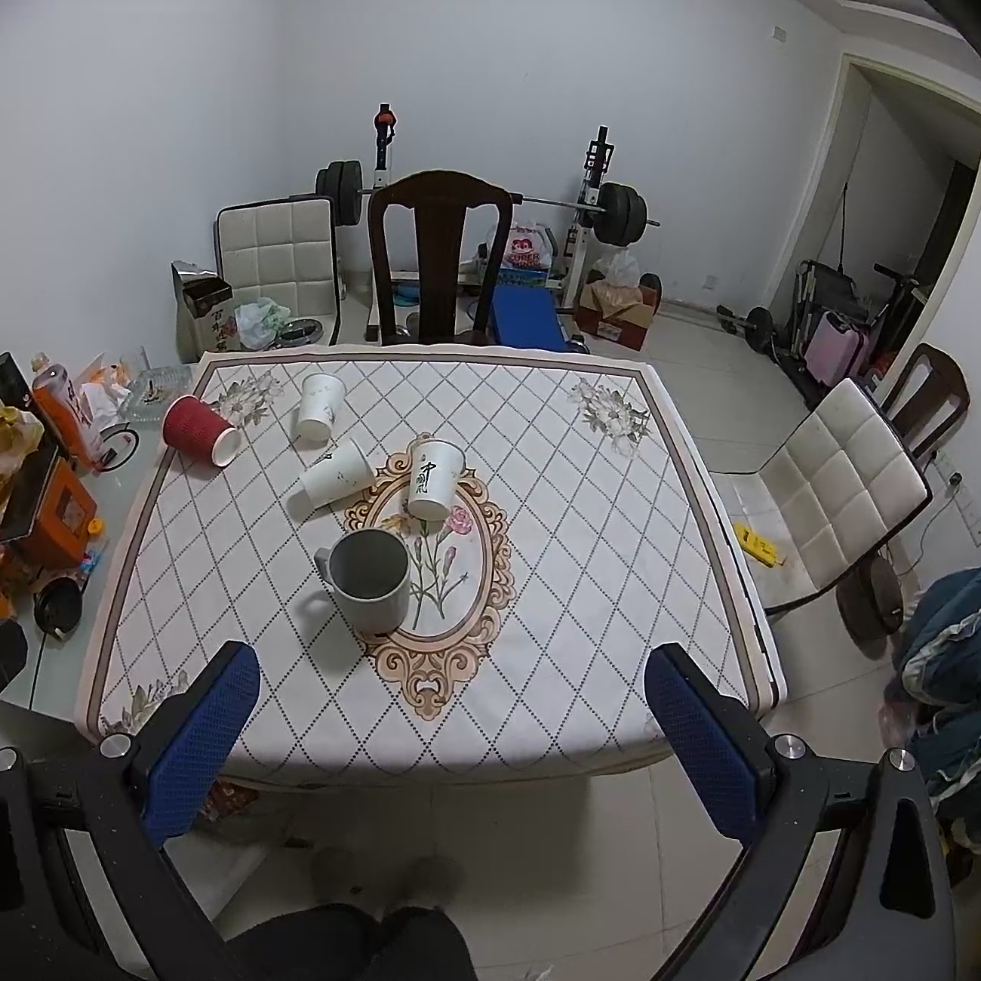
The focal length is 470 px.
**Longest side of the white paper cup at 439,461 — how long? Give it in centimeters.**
10.6 cm

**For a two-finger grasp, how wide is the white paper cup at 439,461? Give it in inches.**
2.3 in

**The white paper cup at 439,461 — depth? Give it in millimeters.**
584 mm

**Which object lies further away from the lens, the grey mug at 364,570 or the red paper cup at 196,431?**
the red paper cup

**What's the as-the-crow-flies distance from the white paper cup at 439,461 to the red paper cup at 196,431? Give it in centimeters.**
35.7 cm

